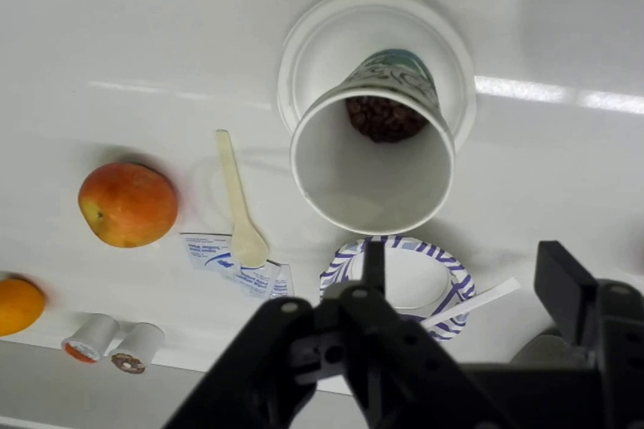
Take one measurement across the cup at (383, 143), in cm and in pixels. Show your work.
Physical size ≈ 8.8 cm
Edge pixels: (293, 173), (446, 123)
Size in the image = √((446 - 293)² + (173 - 123)²) = 161 px
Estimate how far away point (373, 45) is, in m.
0.32
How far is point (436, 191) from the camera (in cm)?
24.7
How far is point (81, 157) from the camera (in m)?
0.41
